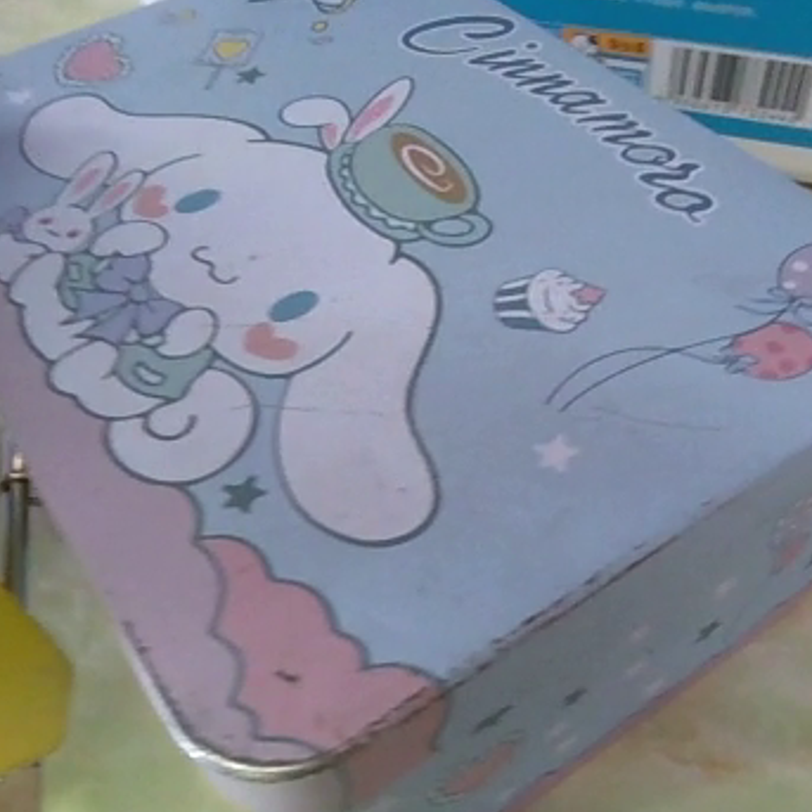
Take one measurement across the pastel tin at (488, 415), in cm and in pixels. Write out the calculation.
True size ≈ 18.0 cm
Endpoints: (174, 0), (687, 678)
Apparent size = √((687 − 174)² + (678 − 0)²) = 850 px
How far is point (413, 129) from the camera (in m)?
0.170
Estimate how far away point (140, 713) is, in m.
0.184
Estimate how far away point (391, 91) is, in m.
0.178
